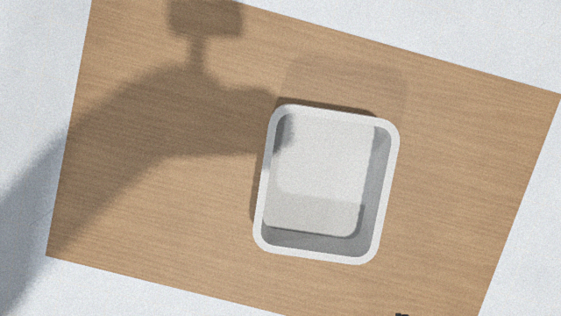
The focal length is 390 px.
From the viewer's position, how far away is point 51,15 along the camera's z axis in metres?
0.38

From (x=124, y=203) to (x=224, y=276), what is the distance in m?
0.13

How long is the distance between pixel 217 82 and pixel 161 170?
108 millimetres

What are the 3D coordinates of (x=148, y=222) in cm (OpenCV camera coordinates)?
(-13.8, 6.8, 40.9)

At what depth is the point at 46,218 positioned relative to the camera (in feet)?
1.34

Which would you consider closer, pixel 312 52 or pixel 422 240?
pixel 312 52

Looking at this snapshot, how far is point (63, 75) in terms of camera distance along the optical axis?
1.265 ft

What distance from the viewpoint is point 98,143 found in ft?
1.30

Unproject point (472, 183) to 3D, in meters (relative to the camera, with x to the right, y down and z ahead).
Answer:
(0.198, 0.027, 0.404)

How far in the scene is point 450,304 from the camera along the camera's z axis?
425mm

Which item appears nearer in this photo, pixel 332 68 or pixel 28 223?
pixel 332 68

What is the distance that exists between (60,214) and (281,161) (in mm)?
239

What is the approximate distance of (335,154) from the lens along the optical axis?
1.296 ft

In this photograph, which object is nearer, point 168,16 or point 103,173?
point 168,16

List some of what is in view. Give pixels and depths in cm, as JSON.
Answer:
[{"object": "tray", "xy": [324, 183], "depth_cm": 40.0}]

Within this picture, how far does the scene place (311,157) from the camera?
39.6cm

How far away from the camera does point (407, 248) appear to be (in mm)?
415

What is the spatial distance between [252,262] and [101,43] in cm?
26.8
